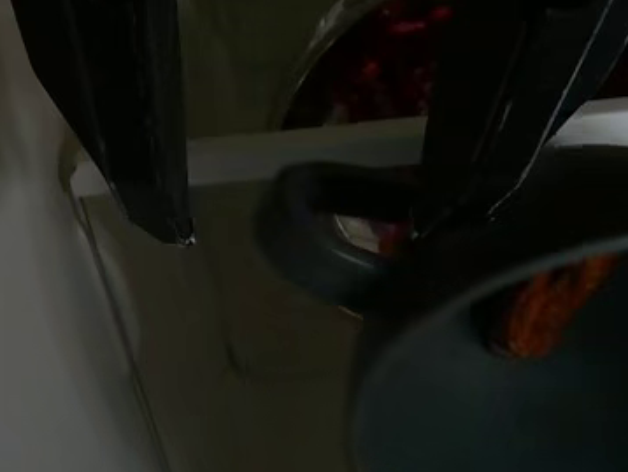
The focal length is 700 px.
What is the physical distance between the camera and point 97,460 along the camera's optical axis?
0.189 meters

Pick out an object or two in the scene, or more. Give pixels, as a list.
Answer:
- cup (595, 392)

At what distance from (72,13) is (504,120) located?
0.049 metres

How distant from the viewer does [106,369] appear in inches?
7.90

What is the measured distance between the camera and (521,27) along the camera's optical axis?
75 millimetres

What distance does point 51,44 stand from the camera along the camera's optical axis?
2.88 inches

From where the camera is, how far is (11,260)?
0.146 meters

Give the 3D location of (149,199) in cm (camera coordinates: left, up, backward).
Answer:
(2.2, 0.5, -9.3)

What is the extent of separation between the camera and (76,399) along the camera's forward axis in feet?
0.579

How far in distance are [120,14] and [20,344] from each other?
10.1cm

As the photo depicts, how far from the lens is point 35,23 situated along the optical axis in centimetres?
7.2

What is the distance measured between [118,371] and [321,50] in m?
0.170

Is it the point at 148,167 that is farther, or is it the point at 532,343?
the point at 532,343

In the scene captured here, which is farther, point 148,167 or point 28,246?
point 28,246

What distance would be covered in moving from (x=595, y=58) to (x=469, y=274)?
41 millimetres

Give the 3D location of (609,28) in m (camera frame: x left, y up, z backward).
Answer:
(-0.029, 0.020, -0.074)

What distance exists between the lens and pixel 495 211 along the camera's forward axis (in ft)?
0.356

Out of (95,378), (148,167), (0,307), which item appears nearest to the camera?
(148,167)
